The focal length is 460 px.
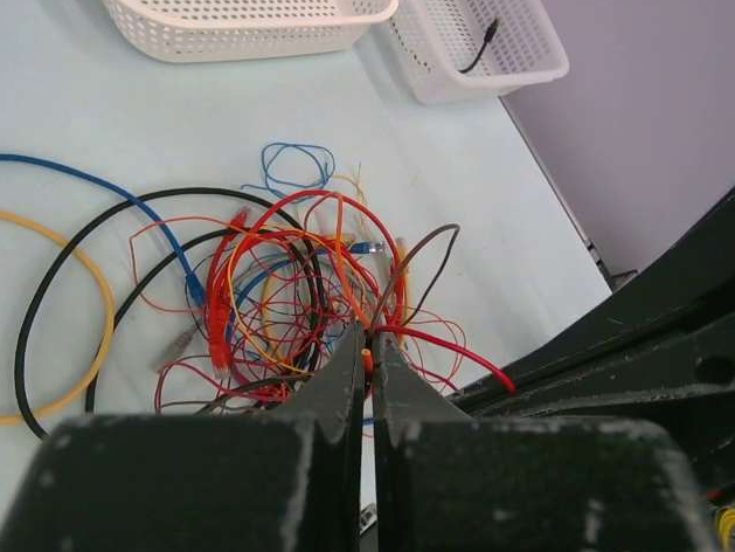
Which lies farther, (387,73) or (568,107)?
(568,107)

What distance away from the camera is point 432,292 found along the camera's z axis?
573 millimetres

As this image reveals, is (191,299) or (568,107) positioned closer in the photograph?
(191,299)

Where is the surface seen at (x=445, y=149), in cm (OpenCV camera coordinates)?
(11.3, -18.2, 65.7)

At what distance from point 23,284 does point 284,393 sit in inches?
9.47

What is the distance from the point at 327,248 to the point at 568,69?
469 mm

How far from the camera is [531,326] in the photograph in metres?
0.635

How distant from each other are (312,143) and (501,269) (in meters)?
0.309

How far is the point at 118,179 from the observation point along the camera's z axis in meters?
0.442

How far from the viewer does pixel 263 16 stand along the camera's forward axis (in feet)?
1.883

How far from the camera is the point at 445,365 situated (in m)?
0.552

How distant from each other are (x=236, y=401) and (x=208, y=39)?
14.34 inches

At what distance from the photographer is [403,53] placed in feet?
2.076

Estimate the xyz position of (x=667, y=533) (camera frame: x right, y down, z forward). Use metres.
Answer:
(0.019, 0.017, 0.029)

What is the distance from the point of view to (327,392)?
0.090 metres

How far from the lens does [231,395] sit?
16.53 inches

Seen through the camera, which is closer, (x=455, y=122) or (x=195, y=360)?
(x=195, y=360)
